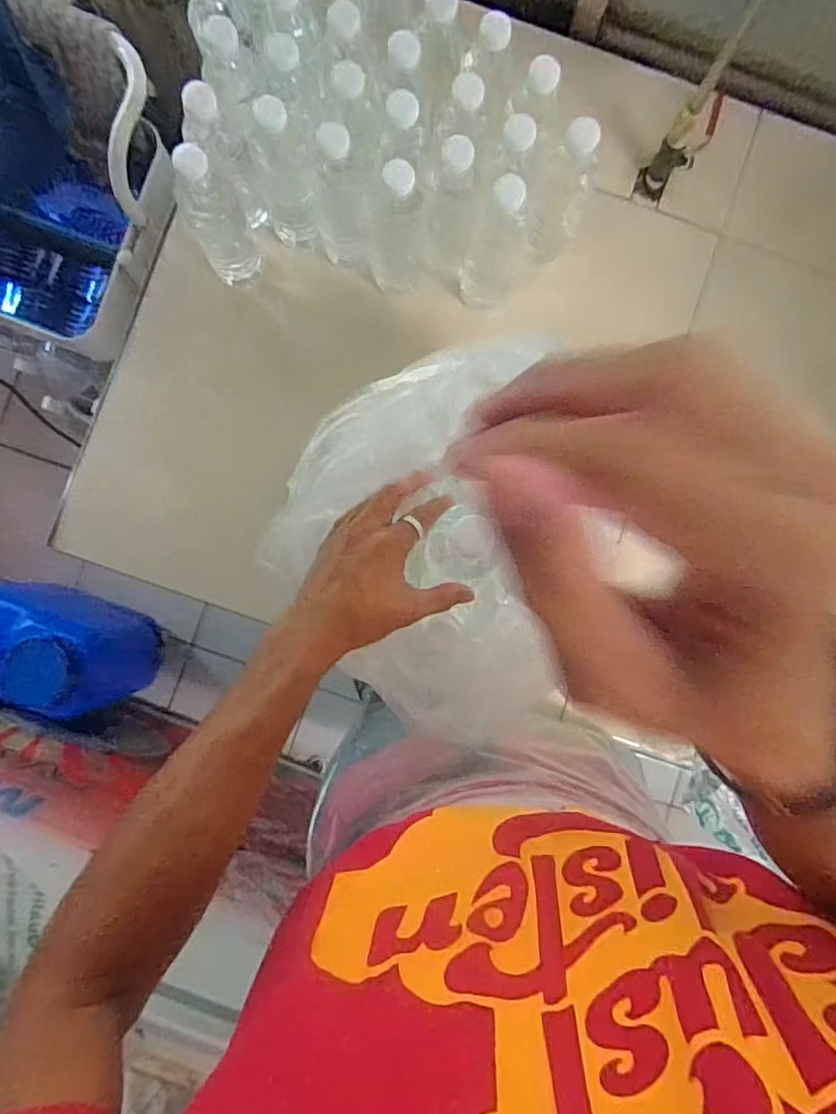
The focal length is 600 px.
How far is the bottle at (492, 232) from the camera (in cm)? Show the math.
Edges: (517, 174), (475, 307)
Physical span ≈ 14.1 cm
Span in the image = √((517 − 475)² + (307 − 174)²) = 139 px
Distance from the camera = focal length × physical span / span in the image = 600 × 14.1 / 139 = 60.9 cm
